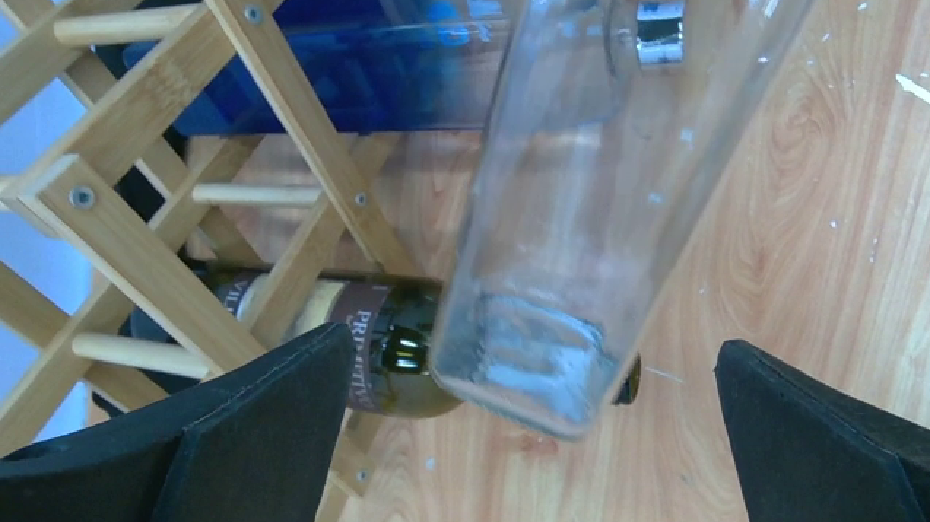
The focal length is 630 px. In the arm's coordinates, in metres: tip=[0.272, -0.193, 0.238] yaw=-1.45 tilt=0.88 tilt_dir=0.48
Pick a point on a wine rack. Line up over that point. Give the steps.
Wine rack: at (59, 194)
Going straight down, the gripper lands at: (695, 278)
Gap right in the picture ≈ -0.152 m
Gap up in the picture ≈ 0.035 m
Picture right, in the arm's axes = (cos(yaw), sin(yaw)) = (cos(-1.45), sin(-1.45)) = (0.121, -0.993)
Picture up, in the arm's axes = (-sin(yaw), cos(yaw)) = (0.993, 0.121)
Move = gap right × picture right + gap up × picture up = -0.152 × (0.121, -0.993) + 0.035 × (0.993, 0.121) = (0.016, 0.155) m
New position = tip + move = (0.272, -0.193) + (0.016, 0.155) = (0.288, -0.038) m
Length of the move = √(0.016² + 0.155²) = 0.156 m
Lined up before moving (within 0.02 m)? 0.156 ≥ 0.02, so no
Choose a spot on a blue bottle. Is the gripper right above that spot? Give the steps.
Blue bottle: at (399, 41)
Going straight down, the gripper lands at: (695, 278)
Gap right in the picture ≈ -0.129 m
Gap up in the picture ≈ 0.115 m
Picture right, in the arm's axes = (cos(yaw), sin(yaw)) = (cos(-1.45), sin(-1.45)) = (0.121, -0.993)
Picture up, in the arm's axes = (-sin(yaw), cos(yaw)) = (0.993, 0.121)
Move = gap right × picture right + gap up × picture up = -0.129 × (0.121, -0.993) + 0.115 × (0.993, 0.121) = (0.099, 0.142) m
New position = tip + move = (0.272, -0.193) + (0.099, 0.142) = (0.371, -0.051) m
Length of the move = √(0.099² + 0.142²) = 0.173 m
Lined up (within 0.02 m)? 0.173 ≥ 0.02, so no
